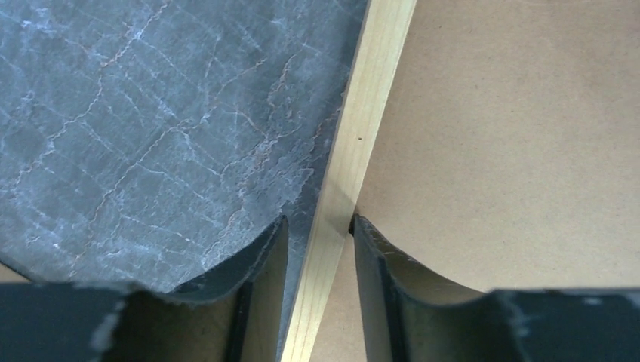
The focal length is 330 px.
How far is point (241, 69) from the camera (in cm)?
13.3
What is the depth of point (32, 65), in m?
0.133
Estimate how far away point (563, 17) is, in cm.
12.2
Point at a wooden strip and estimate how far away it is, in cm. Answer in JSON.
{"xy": [387, 18], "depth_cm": 11.6}
